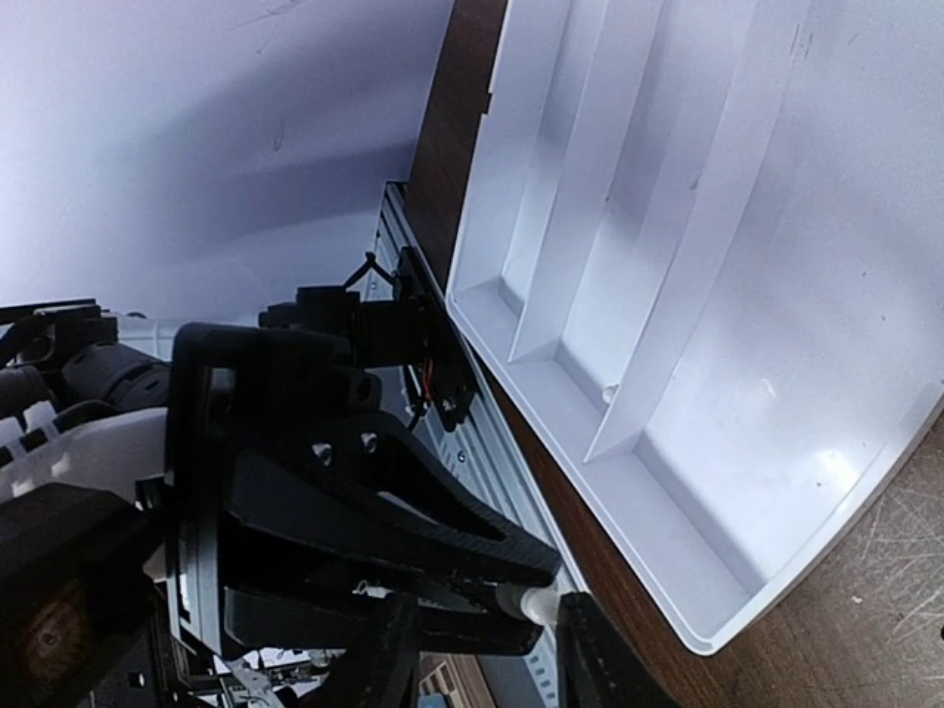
To face the white plastic tray @ (696, 280) head-on, the arm should shift in its camera frame up.
The arm's lateral step to align the jaws with the white plastic tray @ (696, 280) is 8.2 centimeters right.
As far as I can tell, the white plastic tray @ (696, 280) is 18.1 centimeters from the camera.
